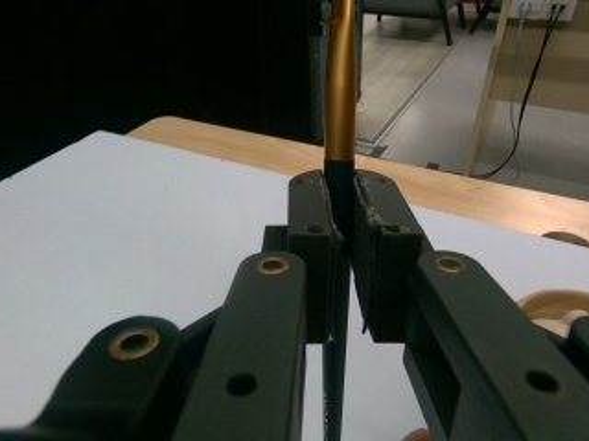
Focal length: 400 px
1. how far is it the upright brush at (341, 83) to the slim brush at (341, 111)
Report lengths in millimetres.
7 mm.
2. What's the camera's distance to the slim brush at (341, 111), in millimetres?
101 mm.
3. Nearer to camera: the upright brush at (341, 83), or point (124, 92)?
The upright brush at (341, 83).
